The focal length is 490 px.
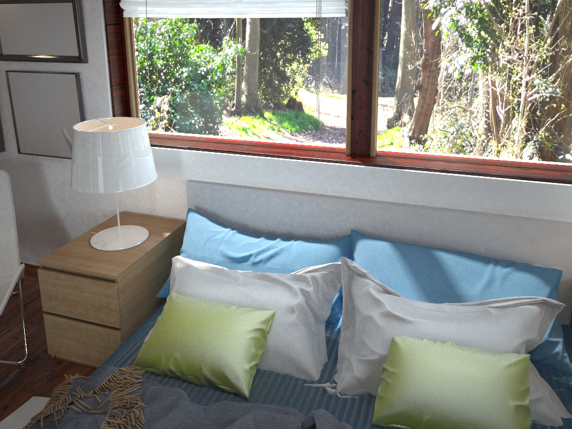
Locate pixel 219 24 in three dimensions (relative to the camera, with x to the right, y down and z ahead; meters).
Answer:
(-0.34, -0.97, 2.40)

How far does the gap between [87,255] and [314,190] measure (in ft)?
3.65

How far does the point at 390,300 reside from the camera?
1.93m

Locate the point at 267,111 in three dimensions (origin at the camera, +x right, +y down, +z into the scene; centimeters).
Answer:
(-10, -53, 250)

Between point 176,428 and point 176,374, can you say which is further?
point 176,374

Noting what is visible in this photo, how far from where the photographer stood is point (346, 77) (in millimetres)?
2304

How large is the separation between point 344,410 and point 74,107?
2042mm

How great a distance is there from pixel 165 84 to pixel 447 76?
4.86 ft

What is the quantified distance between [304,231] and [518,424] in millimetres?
1201

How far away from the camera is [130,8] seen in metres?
2.48

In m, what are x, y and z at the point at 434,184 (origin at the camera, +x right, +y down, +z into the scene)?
(0.67, -0.14, 2.23)

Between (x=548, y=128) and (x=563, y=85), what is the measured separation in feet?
0.65

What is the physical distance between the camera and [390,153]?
238 cm

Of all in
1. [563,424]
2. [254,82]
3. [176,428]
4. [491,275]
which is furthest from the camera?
[254,82]

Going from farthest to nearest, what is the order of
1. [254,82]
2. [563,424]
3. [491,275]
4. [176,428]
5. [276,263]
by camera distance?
[254,82] > [276,263] > [491,275] > [563,424] > [176,428]

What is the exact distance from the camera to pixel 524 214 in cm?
215

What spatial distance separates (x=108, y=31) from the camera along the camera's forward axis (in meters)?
2.50

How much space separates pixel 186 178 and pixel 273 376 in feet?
3.79

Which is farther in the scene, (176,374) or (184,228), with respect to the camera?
(184,228)

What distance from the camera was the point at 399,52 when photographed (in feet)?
7.15

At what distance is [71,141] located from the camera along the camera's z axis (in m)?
2.77

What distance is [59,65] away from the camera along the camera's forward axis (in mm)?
2650

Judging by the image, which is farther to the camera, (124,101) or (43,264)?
(124,101)
